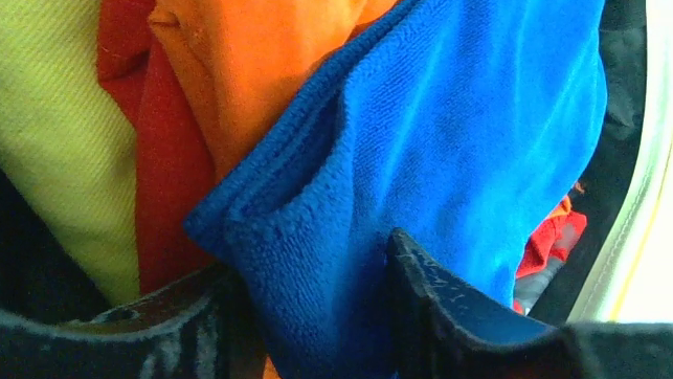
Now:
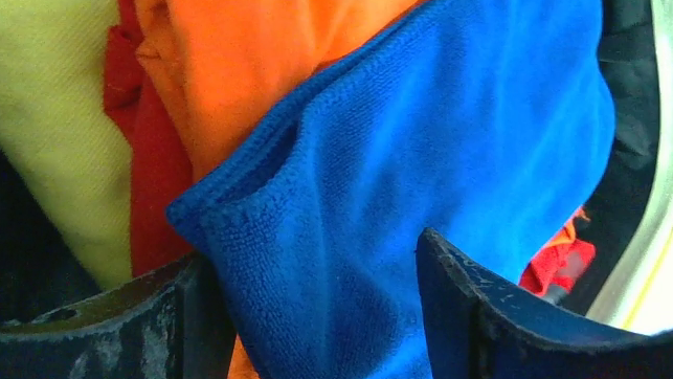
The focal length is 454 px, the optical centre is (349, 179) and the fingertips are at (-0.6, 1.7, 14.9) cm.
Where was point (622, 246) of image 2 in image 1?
[611, 217]
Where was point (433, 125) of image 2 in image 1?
[456, 98]
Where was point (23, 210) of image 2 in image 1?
out of view
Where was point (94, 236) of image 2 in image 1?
[90, 229]
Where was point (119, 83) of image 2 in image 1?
[119, 49]
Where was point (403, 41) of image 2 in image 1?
[432, 5]
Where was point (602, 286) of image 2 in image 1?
[596, 257]
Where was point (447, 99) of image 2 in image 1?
[470, 70]
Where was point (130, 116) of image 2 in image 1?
[131, 89]
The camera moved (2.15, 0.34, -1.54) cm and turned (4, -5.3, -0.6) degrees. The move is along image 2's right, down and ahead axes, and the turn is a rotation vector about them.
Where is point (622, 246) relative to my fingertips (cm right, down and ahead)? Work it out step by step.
In image 1: (611, 217)
Lens distortion: small
Without the rotation = (611, 217) rotated by (-4, 5.3, 0.6) degrees = (672, 256)
Disparity in x = 672 - 622 = 50 px
Pixels from centre = 672 - 349 = 323 px
Depth = (focal length * move right - pixels from centre * move ahead) / disparity = (454 * 2.15 - 323 * (-1.54)) / 50 = (976.1 - (-497.42)) / 50 = 1473.52 / 50 = 29.5 cm
Right of the camera: about 18.0 cm
Down from the camera: about 4.4 cm
Offset = (right, down, depth) - fingertips = (18.0, 4.4, 29.5) - (-0.6, 1.7, 14.9) = (18.6, 2.7, 14.6) cm
Between the fingers? no
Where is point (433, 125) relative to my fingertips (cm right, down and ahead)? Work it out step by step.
In image 1: (456, 98)
Lens distortion: small
Without the rotation = (456, 98) rotated by (-4, 5.3, 0.6) degrees = (501, 130)
Disparity in x = 501 - 433 = 68 px
Pixels from centre = 501 - 349 = 152 px
Depth = (focal length * move right - pixels from centre * move ahead) / disparity = (454 * 2.15 - 152 * (-1.54)) / 68 = (976.1 - (-234.08)) / 68 = 1210.18 / 68 = 17.8 cm
Right of the camera = (x - centre x) * depth / focal length = (433 - 349) * 17.8 / 454 = 3.3 cm
Down from the camera = (y - centre y) * depth / focal length = (125 - 179) * 17.8 / 454 = -2.1 cm
Offset = (right, down, depth) - fingertips = (3.3, -2.1, 17.8) - (-0.6, 1.7, 14.9) = (3.9, -3.8, 2.9) cm
Between the fingers? no
